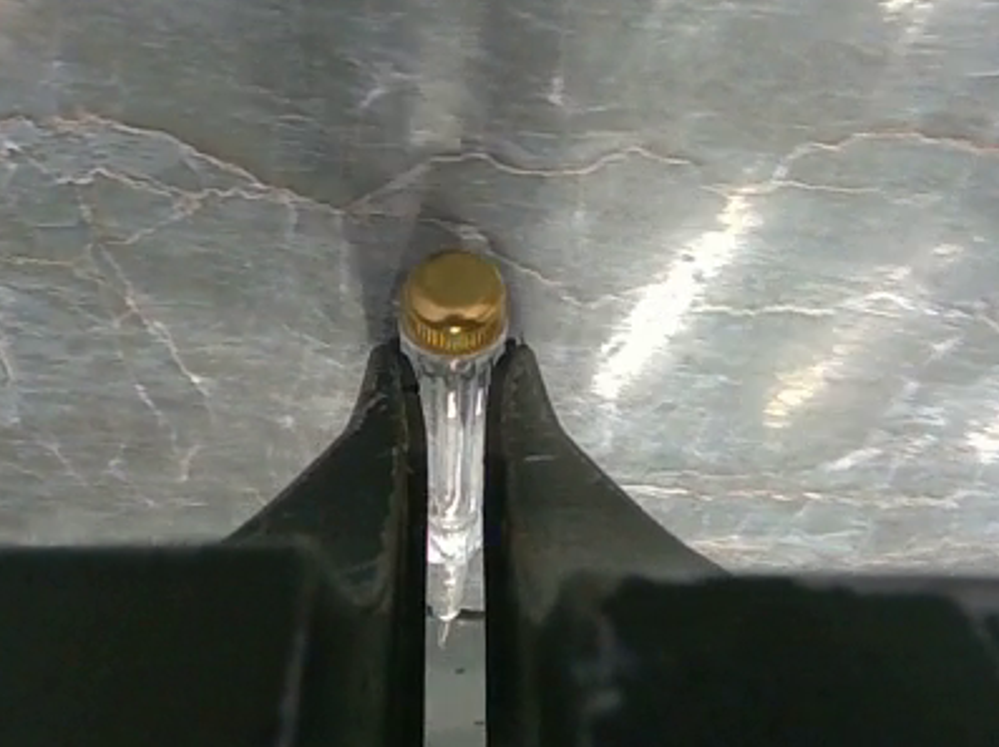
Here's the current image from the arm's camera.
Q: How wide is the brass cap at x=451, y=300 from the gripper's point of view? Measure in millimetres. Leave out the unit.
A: 14
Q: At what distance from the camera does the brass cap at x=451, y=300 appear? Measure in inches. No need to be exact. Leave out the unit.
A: 5
